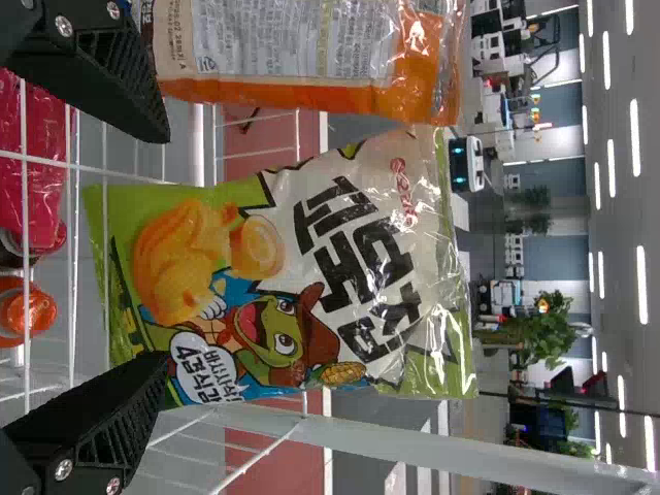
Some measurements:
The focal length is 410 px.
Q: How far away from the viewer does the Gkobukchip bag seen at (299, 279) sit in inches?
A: 9.2
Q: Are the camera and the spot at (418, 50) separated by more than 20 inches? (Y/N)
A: N
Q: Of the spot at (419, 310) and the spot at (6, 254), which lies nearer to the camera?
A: spot at (419, 310)
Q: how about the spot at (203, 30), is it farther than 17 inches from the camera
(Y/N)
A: N
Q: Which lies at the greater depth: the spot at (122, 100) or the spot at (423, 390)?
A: spot at (423, 390)
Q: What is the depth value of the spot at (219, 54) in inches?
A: 9.1
